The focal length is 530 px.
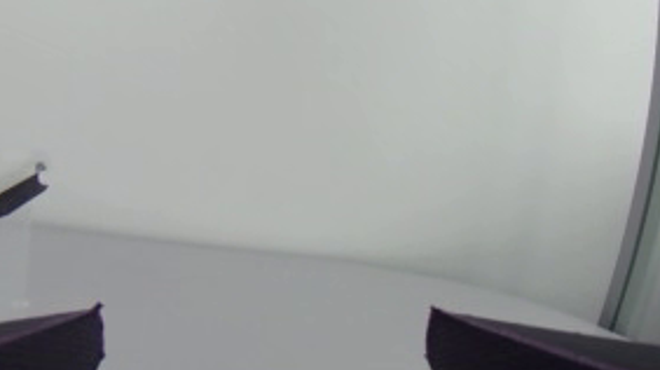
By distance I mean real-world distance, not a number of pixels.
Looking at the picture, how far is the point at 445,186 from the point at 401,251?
127 millimetres

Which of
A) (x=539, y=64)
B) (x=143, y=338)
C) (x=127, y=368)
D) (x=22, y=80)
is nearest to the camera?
(x=127, y=368)

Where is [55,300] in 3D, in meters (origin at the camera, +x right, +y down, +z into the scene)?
(-0.303, 0.130, 0.526)

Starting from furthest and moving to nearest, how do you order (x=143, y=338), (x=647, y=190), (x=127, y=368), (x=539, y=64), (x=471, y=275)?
(x=471, y=275) → (x=539, y=64) → (x=647, y=190) → (x=143, y=338) → (x=127, y=368)

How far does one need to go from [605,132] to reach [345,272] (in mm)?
529

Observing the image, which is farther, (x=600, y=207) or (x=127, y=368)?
(x=600, y=207)

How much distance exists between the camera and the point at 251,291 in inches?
25.60

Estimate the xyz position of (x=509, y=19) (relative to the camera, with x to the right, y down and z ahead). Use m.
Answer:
(0.291, -0.262, 0.793)

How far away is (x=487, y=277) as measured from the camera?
2.906 feet

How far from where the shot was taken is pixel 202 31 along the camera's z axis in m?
0.732

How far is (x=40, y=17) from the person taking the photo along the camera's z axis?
27.11 inches

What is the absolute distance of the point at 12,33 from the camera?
0.686 meters

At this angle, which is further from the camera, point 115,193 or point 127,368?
point 115,193

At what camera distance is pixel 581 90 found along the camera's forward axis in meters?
0.838

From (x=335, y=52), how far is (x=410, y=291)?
359 mm

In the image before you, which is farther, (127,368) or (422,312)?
(422,312)

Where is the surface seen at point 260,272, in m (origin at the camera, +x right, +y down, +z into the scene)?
(-0.094, 0.121, 0.720)

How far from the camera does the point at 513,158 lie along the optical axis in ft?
2.771

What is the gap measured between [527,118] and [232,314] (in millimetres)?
565

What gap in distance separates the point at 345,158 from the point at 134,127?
319 mm

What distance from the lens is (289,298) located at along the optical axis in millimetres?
648

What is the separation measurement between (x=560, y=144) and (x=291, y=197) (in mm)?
466

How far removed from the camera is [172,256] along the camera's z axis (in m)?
0.725
